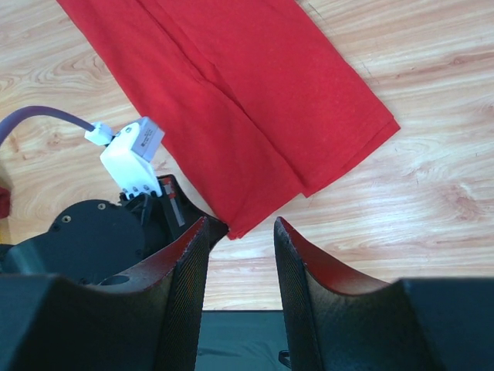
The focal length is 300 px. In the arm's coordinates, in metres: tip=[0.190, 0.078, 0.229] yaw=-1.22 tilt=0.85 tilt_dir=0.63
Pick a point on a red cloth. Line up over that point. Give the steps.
Red cloth: pixel (265, 114)
Going straight down, the gripper lands at: (298, 190)
Error right in the image ≈ -0.040 m
Error up in the image ≈ 0.092 m
Image right, in the arm's axes = (cos(yaw), sin(yaw)) = (cos(-1.22), sin(-1.22)) = (0.344, -0.939)
Image up, in the arm's axes = (-sin(yaw), cos(yaw)) = (0.939, 0.344)
Move = error right × image right + error up × image up = -0.040 × (0.344, -0.939) + 0.092 × (0.939, 0.344) = (0.073, 0.069) m
Target = tip + move = (0.190, 0.078) + (0.073, 0.069) = (0.263, 0.147) m
Length of the move = √(0.073² + 0.069²) = 0.100 m
Lined up already (within 0.02 m)? 0.100 ≥ 0.02, so no
